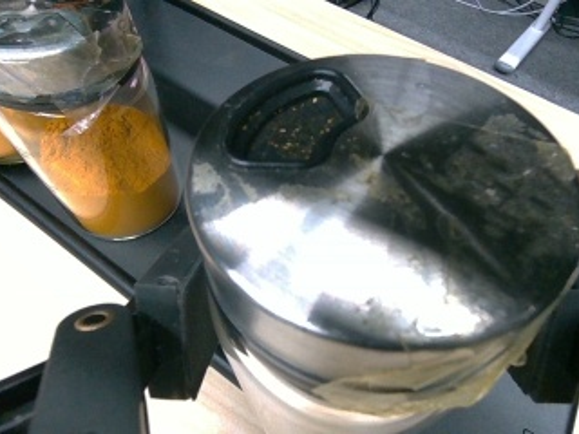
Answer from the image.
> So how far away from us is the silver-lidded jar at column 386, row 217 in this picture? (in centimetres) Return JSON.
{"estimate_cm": 5.5}
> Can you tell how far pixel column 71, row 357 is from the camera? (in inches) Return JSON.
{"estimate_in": 2.3}
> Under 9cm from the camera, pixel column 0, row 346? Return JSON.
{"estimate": false}
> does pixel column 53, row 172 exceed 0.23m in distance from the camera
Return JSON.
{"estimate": false}
